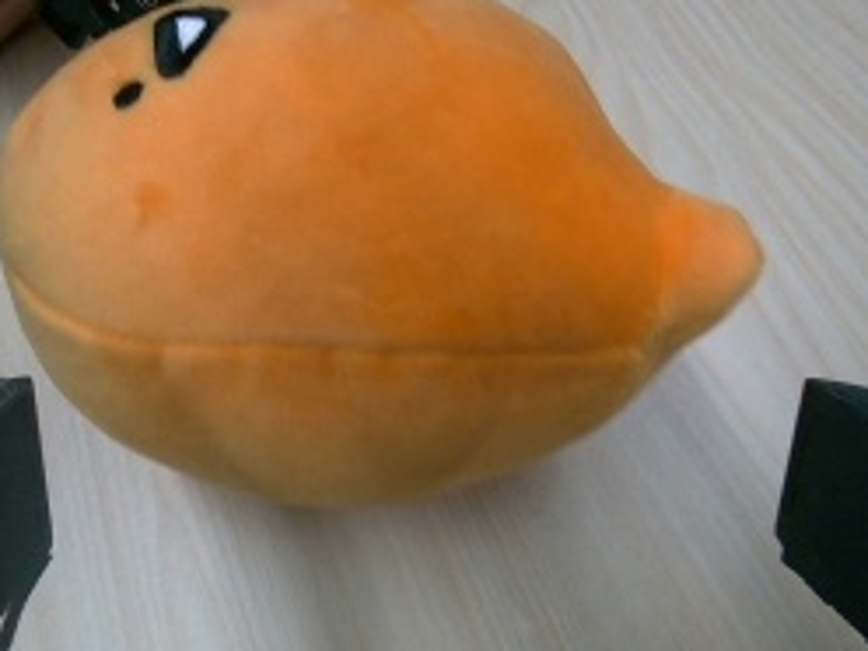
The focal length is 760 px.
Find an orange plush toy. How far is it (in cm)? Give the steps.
Location: (365, 271)
Endpoints: (124, 28), (547, 451)
Size in the image = sqrt((547 - 124)^2 + (451 - 28)^2) = 598 px
True size: about 10.6 cm
Distance from the camera = focal length * true size / size in the image = 760 * 10.6 / 598 = 13.5 cm
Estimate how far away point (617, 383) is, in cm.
14.0
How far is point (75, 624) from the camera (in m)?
0.200
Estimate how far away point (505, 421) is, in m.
0.138
